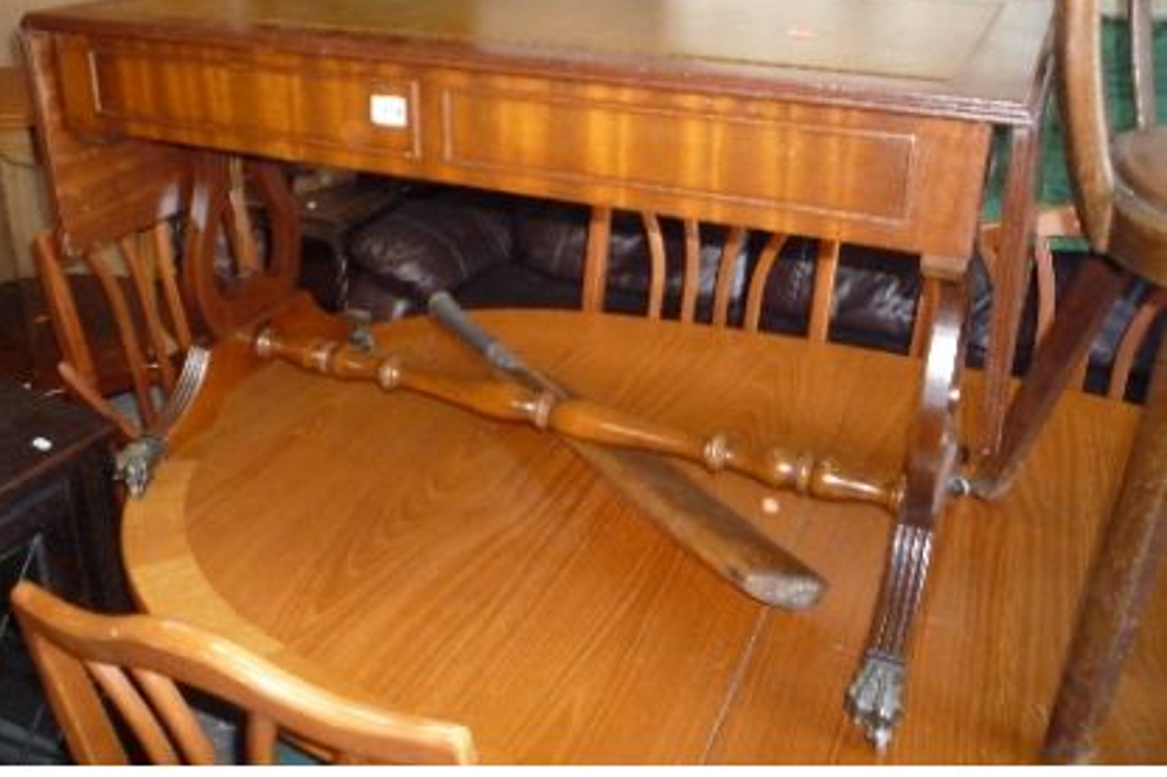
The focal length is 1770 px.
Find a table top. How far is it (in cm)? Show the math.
Location: (615, 29)
Endpoints: (26, 21), (1036, 54)
Apparent span = sqrt((1036 - 26)**2 + (54 - 21)**2) = 1011 px
Physical span ~ 92.9 cm
Distance from the camera = focal length * physical span / apparent span = 1770 * 92.9 / 1011 = 162.6 cm
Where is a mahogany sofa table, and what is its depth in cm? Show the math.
Location: (615, 130)
Endpoints: (26, 21), (1028, 231)
Apparent span = sqrt((1028 - 26)**2 + (231 - 21)**2) = 1024 px
Physical span ~ 89.6 cm
Distance from the camera = focal length * physical span / apparent span = 1770 * 89.6 / 1024 = 154.9 cm
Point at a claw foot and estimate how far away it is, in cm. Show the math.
Location: (876, 697)
Endpoints: (876, 750), (879, 652)
Apparent span = sqrt((879 - 876)**2 + (750 - 652)**2) = 98 px
Physical span ~ 7.4 cm
Distance from the camera = focal length * physical span / apparent span = 1770 * 7.4 / 98 = 133.7 cm
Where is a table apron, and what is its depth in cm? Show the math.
Location: (554, 136)
Endpoints: (57, 68), (983, 186)
Apparent span = sqrt((983 - 57)**2 + (186 - 68)**2) = 933 px
Physical span ~ 80.2 cm
Distance from the camera = focal length * physical span / apparent span = 1770 * 80.2 / 933 = 152.1 cm
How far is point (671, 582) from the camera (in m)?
1.490
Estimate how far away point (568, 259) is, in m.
2.751
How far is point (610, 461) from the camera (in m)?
1.641
